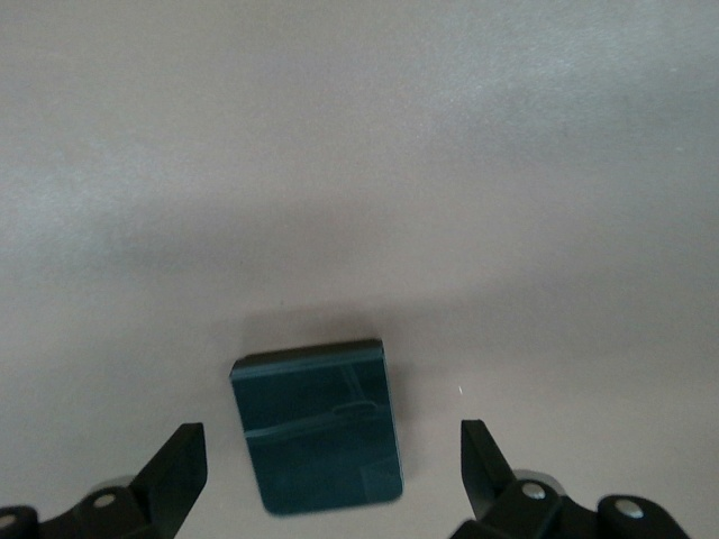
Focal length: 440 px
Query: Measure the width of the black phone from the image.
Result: 6.9 cm.
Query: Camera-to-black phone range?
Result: 20.1 cm.
